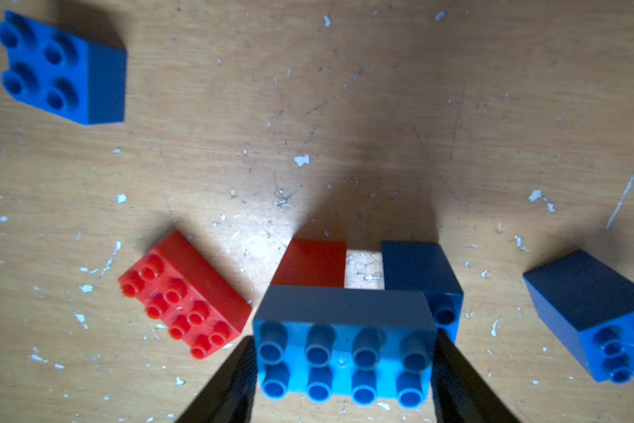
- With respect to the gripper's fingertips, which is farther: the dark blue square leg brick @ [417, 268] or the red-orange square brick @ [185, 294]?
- the red-orange square brick
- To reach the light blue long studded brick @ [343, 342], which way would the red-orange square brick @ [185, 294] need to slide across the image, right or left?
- right
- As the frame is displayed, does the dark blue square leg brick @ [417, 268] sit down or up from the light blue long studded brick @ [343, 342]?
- up
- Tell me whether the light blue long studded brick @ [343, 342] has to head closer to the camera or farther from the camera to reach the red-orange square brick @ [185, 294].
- farther
